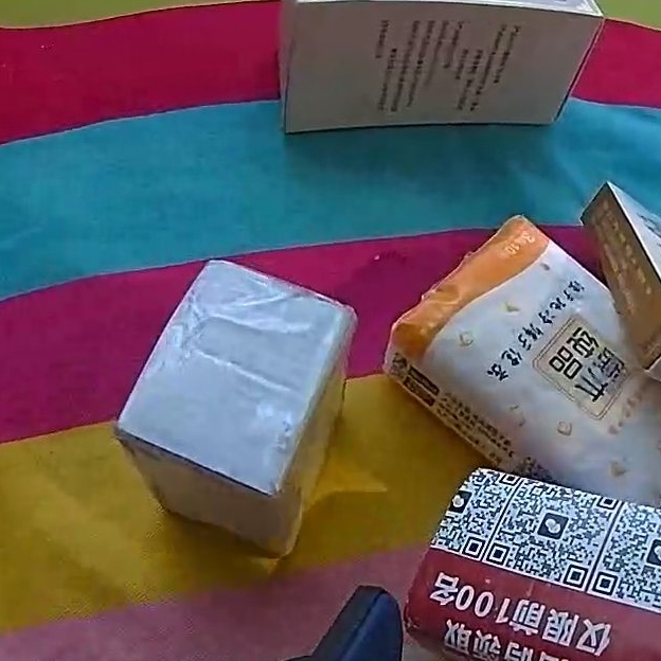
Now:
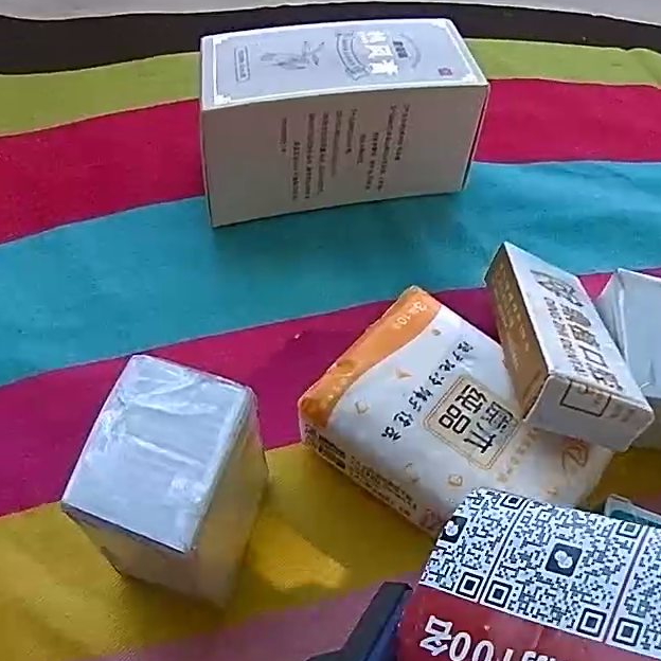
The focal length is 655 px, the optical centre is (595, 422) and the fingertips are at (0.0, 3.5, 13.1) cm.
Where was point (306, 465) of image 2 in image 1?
[385, 399]
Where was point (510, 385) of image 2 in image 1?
[622, 332]
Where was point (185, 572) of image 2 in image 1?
[260, 513]
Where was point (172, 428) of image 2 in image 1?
[256, 347]
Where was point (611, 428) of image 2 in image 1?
out of view
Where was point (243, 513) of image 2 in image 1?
[318, 448]
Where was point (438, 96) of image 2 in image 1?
[550, 21]
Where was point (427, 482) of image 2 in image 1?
[534, 428]
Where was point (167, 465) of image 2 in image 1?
[249, 389]
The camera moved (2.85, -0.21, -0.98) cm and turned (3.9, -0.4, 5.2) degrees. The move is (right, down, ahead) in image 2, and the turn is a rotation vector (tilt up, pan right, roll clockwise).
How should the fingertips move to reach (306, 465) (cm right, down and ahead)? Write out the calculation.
In image 1: (385, 399)
Lens distortion: too large to triangulate
Depth by eye ≈ 16.9 cm
Right of the camera ≈ -8.0 cm
Down from the camera ≈ 1.2 cm
From the fingertips = (right, down, depth) − fingertips = (-8.0, 1.2, 16.9) − (0.0, 3.5, 13.1) = (-8.0, -2.3, 3.8) cm
If I closed now, would that point be between the fingertips? no
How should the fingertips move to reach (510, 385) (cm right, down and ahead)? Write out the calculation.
In image 1: (622, 332)
Lens distortion: small
With the camera's turn undone = (622, 332) rotated by (-3.9, 0.4, -5.2) degrees = (620, 375)
Parallax in x = 620 − 510 = 110 px
Pixels from centre = 620 − 595 = 25 px
Depth = (focal length × move right − pixels from centre × move ahead) / parallax = (655 × 2.85 − 25 × (-0.98)) / 110 = (1866.75 − (-24.5)) / 110 = 1891.25 / 110 = 17.2 cm
Right of the camera = (x − centre x) × depth / focal length = (510 − 595) × 17.2 / 655 = -2.2 cm
Down from the camera = (y − centre y) × depth / focal length = (385 − 422) × 17.2 / 655 = -1.0 cm
From the fingertips = (right, down, depth) − fingertips = (-2.2, -1.0, 17.2) − (0.0, 3.5, 13.1) = (-2.2, -4.5, 4.1) cm
If I closed now, would that point be between the fingertips? no
